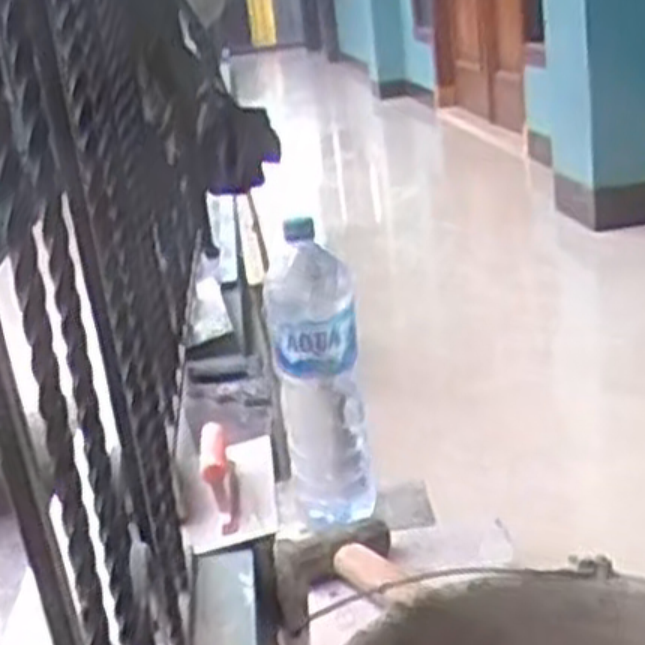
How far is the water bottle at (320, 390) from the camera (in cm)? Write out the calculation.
Edge pixels: (302, 215), (336, 525)
Physical size: about 31.3 cm
Size in pixels = sqrt((336 - 302)^2 + (525 - 215)^2) = 312 px
Focal length: about 1150 px
Distance from the camera = focal length * physical size / size in pixels = 1150 * 31.3 / 312 = 115.4 cm
